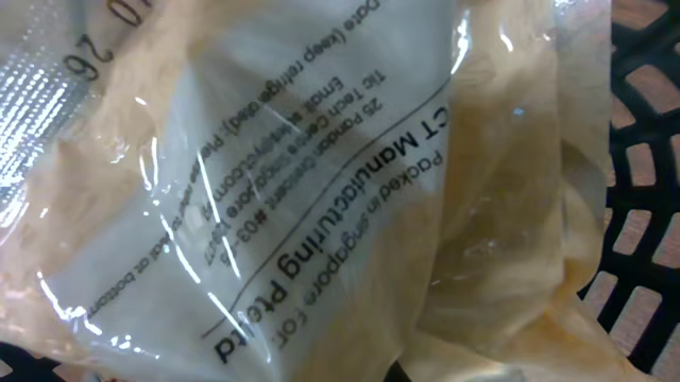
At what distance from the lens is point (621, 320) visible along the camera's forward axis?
0.128m

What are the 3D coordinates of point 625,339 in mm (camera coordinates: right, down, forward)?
(104, 54, 123)

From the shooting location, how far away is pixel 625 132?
0.146 m

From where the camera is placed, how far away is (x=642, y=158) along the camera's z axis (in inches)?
5.57

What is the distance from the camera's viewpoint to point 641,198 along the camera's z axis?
14.3cm

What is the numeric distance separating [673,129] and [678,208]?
0.029m

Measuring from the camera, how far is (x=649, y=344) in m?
0.113

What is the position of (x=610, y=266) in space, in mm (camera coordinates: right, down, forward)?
(117, 33, 146)

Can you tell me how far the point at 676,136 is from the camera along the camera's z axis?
0.125 m

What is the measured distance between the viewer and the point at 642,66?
0.122 metres

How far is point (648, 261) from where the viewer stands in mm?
129

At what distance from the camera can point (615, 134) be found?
15.1 cm

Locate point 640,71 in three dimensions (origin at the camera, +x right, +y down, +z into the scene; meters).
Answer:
(0.110, -0.043, 0.124)
